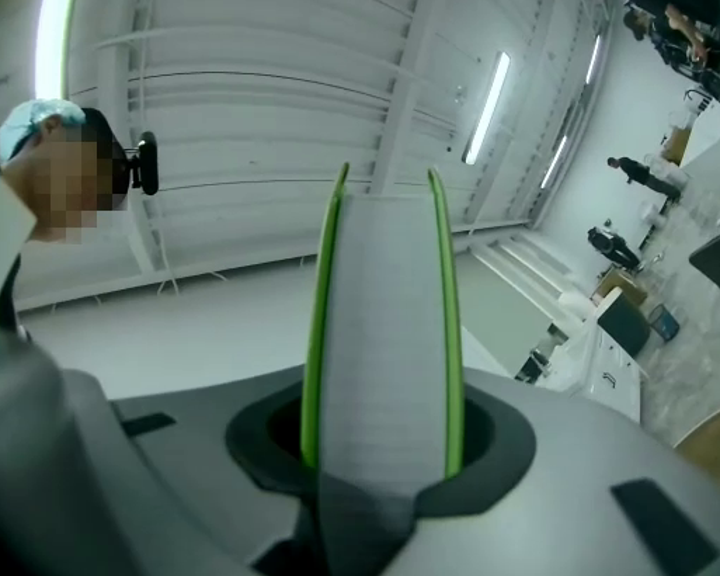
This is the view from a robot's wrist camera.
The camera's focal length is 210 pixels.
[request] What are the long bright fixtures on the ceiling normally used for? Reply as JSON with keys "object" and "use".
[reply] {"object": "ceiling light", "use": "lighting up the room"}
[request] Is it the spot at <292, 343> or the spot at <529, 238> that's farther from the camera? Reply in plain English.
[reply] Seen from the camera, of the spot at <292, 343> and the spot at <529, 238> the further one is the spot at <529, 238>.
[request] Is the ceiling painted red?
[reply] No, it's white.
[request] What is the distance between the camera and the spot at <420, 141>? (in centimeters) Reply in plain English.
[reply] The spot at <420, 141> lies at roughly 178 cm from the camera.
[request] What's the range from the camera to the point @ <382, 313>? (in centimeters) Reply in plain English.
[reply] The estimated depth of the point @ <382, 313> from the camera is 7 cm.
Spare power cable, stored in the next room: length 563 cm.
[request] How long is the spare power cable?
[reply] The spare power cable is 563 cm long.
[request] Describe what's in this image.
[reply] A tilted wide-angle view from a gripper with a pale, green-edged finger in the middle, showing a white room with ceiling lights, a person in a light blue head covering at the left, and other people and furniture at the right.
